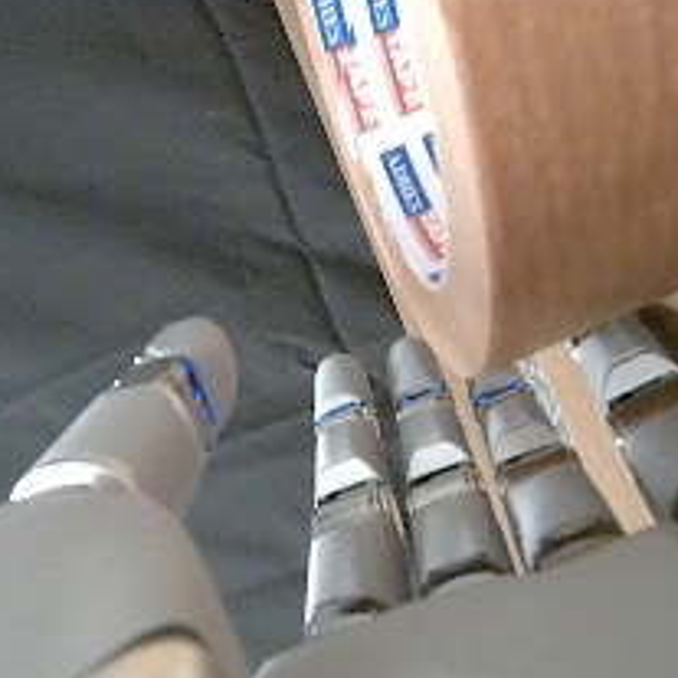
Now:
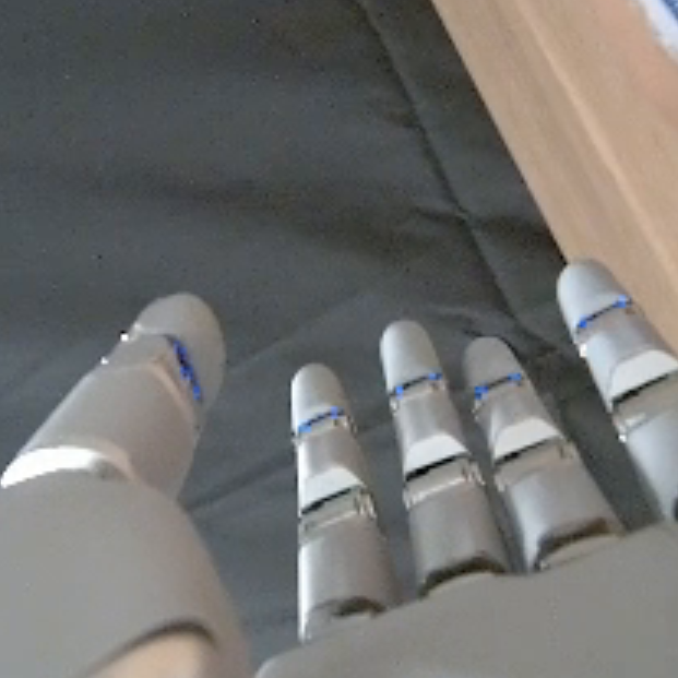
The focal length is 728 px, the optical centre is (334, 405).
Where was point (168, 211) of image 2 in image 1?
[2, 206]
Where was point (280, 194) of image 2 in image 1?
[122, 204]
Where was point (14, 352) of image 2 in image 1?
out of view
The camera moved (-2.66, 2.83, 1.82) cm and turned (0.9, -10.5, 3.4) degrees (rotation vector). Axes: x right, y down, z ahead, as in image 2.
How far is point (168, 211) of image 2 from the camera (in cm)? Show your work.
Same point in image 1: (2, 206)
Lens distortion: small, but non-square pixels can throw off triangulation
Depth by eye ~ 67.3 cm
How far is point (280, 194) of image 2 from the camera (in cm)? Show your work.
Same point in image 1: (122, 204)
Lens distortion: small, but non-square pixels can throw off triangulation
Depth by eye ~ 64.6 cm
